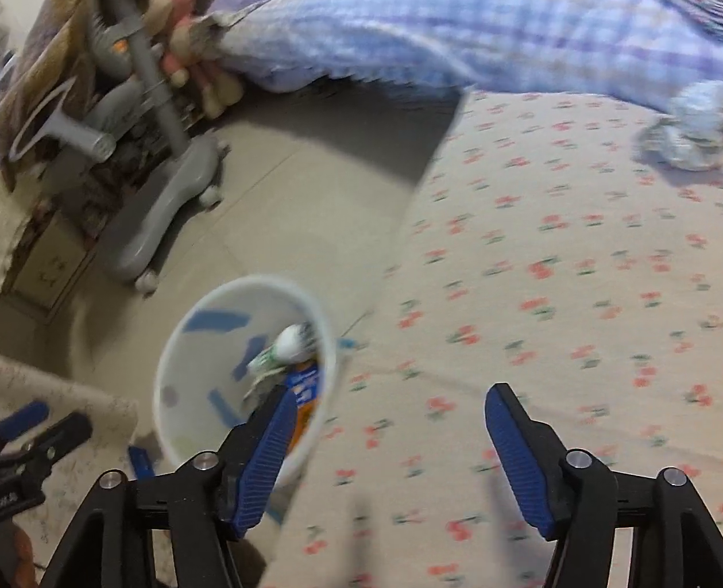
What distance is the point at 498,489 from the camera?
0.148 metres

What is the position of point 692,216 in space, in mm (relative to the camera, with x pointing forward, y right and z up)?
(167, 236, 58)

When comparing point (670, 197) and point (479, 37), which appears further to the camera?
point (479, 37)

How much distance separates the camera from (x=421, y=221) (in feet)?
0.869

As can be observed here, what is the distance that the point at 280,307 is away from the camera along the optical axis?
0.326 metres

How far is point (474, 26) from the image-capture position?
14.29 inches

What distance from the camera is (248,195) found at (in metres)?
0.941

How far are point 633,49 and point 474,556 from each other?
435mm

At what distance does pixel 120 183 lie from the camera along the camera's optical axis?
4.139 ft

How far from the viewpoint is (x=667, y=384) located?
134 mm

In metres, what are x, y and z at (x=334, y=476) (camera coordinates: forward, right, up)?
(0.189, -0.018, -0.107)

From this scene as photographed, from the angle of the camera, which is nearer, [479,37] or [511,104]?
[511,104]

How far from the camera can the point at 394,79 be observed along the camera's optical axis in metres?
0.570

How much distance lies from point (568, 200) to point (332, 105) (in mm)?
1038

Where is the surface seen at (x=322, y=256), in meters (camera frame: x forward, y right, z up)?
(0.714, -0.080, 0.077)

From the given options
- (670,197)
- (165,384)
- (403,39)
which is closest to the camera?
(670,197)

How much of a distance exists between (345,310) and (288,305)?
1.052 ft

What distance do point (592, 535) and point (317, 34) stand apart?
0.847 meters

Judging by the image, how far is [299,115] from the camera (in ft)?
3.592

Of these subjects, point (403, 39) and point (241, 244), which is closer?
point (403, 39)

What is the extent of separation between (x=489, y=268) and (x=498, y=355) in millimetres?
60

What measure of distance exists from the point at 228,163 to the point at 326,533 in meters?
1.191

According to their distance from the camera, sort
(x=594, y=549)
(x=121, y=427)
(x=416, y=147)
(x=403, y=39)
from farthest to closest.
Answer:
1. (x=416, y=147)
2. (x=121, y=427)
3. (x=403, y=39)
4. (x=594, y=549)
